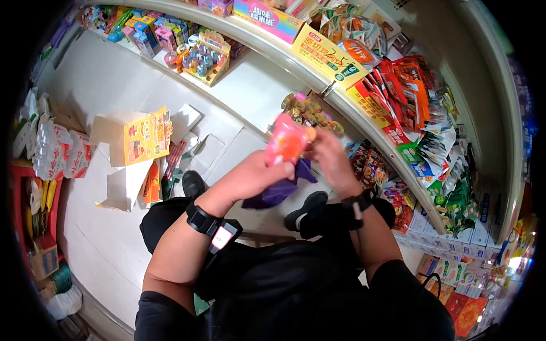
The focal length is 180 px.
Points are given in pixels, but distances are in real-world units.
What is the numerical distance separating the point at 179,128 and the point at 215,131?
0.611 feet

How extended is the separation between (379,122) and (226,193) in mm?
383

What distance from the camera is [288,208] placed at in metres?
0.925

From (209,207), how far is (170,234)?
89 mm

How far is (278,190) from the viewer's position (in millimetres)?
305

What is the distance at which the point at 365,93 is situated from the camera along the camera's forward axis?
312 millimetres

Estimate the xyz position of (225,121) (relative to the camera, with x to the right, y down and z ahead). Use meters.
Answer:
(-0.265, -0.267, 0.842)

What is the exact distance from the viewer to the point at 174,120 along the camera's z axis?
748 millimetres

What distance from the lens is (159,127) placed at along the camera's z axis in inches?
24.50

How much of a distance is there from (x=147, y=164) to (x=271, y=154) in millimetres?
668

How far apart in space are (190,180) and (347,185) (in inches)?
26.12

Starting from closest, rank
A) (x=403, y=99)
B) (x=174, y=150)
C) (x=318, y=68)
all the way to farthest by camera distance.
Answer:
(x=403, y=99) → (x=318, y=68) → (x=174, y=150)

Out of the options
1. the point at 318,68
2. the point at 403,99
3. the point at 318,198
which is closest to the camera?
the point at 403,99

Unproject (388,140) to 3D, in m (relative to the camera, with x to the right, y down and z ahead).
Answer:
(0.290, -0.086, 0.385)

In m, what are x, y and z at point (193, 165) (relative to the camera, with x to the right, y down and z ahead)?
(-0.408, -0.042, 0.786)

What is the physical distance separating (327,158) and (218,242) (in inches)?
10.50

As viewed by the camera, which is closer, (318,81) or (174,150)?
(318,81)

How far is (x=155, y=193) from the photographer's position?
2.251 feet

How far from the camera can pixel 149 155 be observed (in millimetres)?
632

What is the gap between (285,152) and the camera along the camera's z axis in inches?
10.76

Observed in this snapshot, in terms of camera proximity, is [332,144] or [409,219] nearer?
[332,144]

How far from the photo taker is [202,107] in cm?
82.6

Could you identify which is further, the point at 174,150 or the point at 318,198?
the point at 318,198
